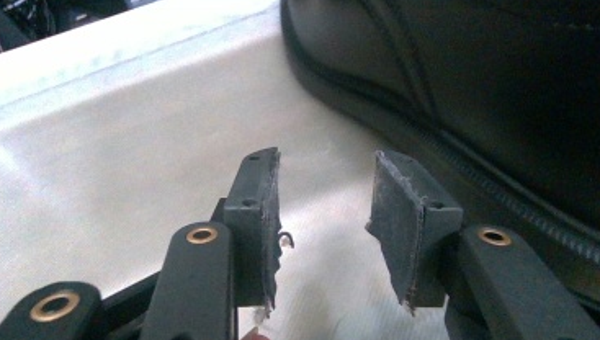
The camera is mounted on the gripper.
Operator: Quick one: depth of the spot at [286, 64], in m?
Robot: 0.214
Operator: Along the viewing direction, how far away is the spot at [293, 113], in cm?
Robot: 18.6
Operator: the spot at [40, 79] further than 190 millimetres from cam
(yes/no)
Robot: yes
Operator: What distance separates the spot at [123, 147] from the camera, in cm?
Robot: 19.1
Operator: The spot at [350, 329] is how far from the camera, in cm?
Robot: 11.6
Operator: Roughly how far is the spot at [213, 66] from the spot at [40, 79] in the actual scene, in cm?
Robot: 13.5
